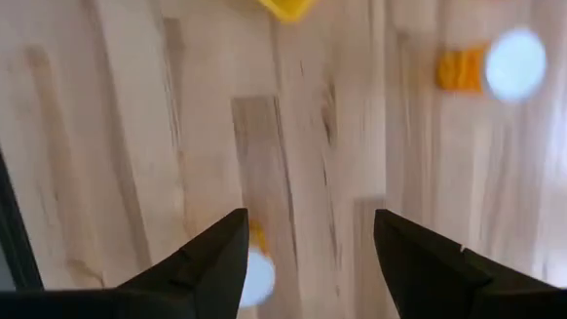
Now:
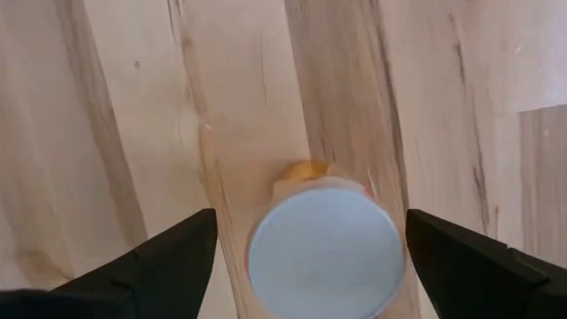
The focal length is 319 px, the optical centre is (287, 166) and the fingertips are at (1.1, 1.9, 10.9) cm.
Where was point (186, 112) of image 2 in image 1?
[177, 188]
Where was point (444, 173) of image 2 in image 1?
[315, 230]
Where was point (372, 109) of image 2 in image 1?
[279, 194]
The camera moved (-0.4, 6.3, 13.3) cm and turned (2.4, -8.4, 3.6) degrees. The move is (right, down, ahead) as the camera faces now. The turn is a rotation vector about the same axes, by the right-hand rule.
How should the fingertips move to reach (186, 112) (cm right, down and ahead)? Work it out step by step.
Match in image 1: (177, 188)
Lens distortion: small
Corrected for the turn = (177, 188) rotated by (-2.4, 8.4, -3.6) degrees = (229, 206)
Shift in y = 206 - 112 = 94 px
Pixels from centre = 206 - 166 = 40 px
Depth = (focal length · move down - pixels from centre · move ahead) / shift = (319 · 6.3 - 40 · 13.3) / 94 = (2009.7 - 532) / 94 = 1477.7 / 94 = 15.7 cm
Right of the camera = (x - centre x) · depth / focal length = (186 - 287) · 15.7 / 319 = -5.0 cm
Down from the camera = (y - centre y) · depth / focal length = (112 - 166) · 15.7 / 319 = -2.7 cm
From the fingertips = (right, down, depth) - fingertips = (-5.0, -2.7, 15.7) - (1.1, 1.9, 10.9) = (-6.1, -4.6, 4.8) cm
Between the fingers? no
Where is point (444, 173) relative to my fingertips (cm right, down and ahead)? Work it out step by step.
Match in image 1: (315, 230)
Lens distortion: small
Corrected for the turn = (315, 230) rotated by (-2.4, 8.4, -3.6) degrees = (368, 242)
Shift in x = 368 - 444 = -76 px
Pixels from centre = 368 - 287 = 81 px
Depth = (focal length · move right - pixels from centre · move ahead) / shift = (319 · (-0.4) - 81 · 13.3) / (-76) = (-127.6 - 1077.3) / (-76) = -1204.9 / (-76) = 15.9 cm
Right of the camera = (x - centre x) · depth / focal length = (444 - 287) · 15.9 / 319 = 7.8 cm
Down from the camera = (y - centre y) · depth / focal length = (173 - 166) · 15.9 / 319 = 0.3 cm
From the fingertips = (right, down, depth) - fingertips = (7.8, 0.3, 15.9) - (1.1, 1.9, 10.9) = (6.7, -1.6, 5.0) cm
Between the fingers? no
